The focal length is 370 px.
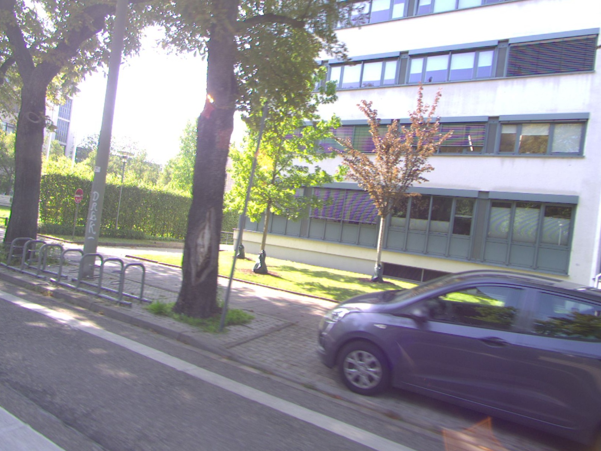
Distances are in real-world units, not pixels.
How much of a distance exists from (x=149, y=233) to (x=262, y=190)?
1330cm

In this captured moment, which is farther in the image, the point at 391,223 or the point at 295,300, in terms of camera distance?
the point at 391,223

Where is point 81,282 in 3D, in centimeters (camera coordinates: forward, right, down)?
(729, -433, 108)

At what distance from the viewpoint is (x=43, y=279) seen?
23.8 ft

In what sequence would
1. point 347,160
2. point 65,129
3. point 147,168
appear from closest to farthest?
point 347,160 → point 147,168 → point 65,129

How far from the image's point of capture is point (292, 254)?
19.2 metres

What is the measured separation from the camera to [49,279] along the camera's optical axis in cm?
764

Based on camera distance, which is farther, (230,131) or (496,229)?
(496,229)

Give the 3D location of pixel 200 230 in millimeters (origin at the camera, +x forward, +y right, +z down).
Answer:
(5912, -1588, 87)

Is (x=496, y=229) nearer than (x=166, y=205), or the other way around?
(x=496, y=229)

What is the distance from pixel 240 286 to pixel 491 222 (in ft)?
35.9

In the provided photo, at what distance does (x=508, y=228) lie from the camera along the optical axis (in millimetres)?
14826

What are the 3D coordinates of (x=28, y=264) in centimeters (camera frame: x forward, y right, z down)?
(894, -658, 90)

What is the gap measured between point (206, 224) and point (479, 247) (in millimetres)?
12917

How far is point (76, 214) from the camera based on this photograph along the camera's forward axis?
15545 millimetres

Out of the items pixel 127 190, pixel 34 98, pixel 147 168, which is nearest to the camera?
pixel 34 98

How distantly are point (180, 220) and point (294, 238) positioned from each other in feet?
29.4

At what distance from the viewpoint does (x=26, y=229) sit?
894cm

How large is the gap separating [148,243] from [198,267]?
15.7 m

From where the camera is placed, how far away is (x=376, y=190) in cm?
1510

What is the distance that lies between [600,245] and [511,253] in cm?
277

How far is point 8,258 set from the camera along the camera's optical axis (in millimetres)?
8795

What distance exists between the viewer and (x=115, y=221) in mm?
20253
